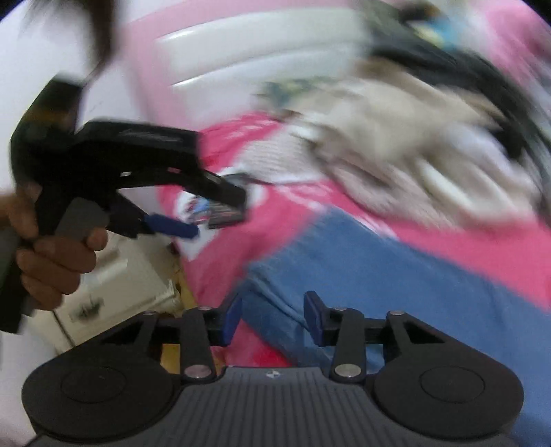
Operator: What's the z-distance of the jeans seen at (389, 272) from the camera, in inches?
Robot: about 9.2 in
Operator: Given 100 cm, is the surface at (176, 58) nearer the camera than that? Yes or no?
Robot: yes
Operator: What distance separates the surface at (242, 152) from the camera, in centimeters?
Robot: about 50.0 cm
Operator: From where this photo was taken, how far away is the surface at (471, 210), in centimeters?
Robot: about 27.6 cm
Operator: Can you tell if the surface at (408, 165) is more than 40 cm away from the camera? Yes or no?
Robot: no
